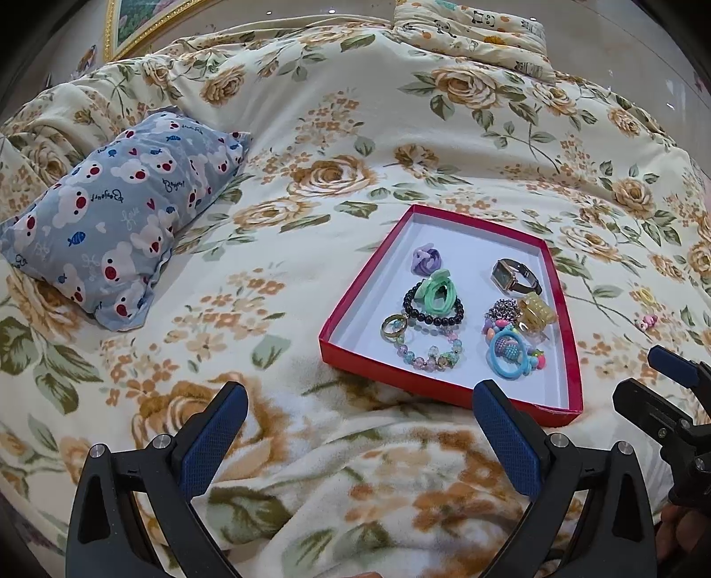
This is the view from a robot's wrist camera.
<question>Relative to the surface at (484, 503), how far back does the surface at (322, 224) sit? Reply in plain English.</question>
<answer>The surface at (322, 224) sits 31.7 cm further back.</answer>
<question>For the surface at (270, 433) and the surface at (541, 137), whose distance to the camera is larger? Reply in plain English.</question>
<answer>It would be the surface at (541, 137).</answer>
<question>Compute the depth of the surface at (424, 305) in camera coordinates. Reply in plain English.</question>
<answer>The surface at (424, 305) sits about 25.9 cm away.</answer>
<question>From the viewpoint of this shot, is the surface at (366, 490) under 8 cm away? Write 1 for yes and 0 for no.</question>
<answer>0</answer>
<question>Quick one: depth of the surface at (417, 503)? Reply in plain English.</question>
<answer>Maybe 12.8 cm.</answer>
